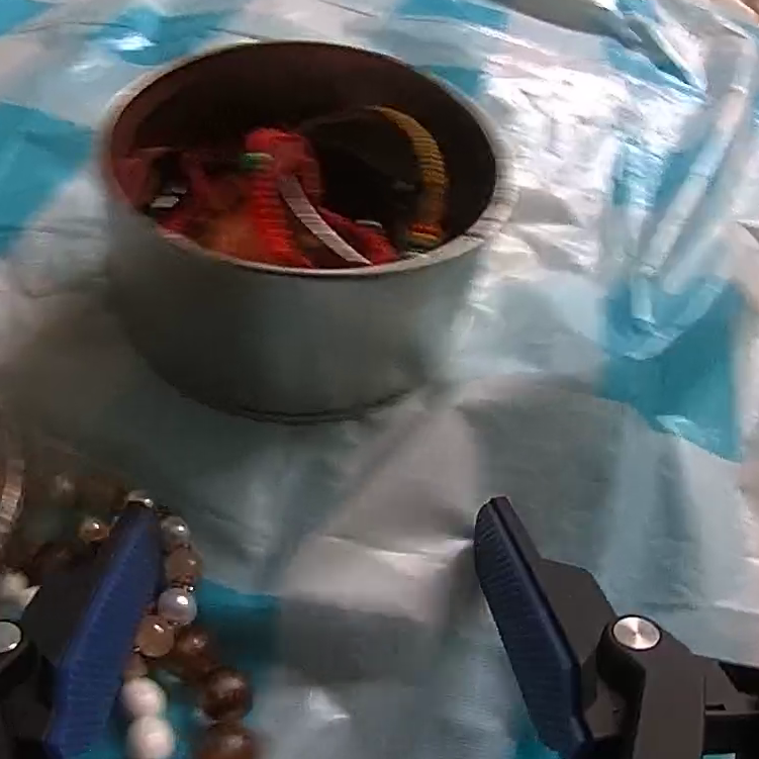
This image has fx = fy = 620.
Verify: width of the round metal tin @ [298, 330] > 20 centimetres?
no
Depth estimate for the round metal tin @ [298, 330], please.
Maybe 0.121 metres.
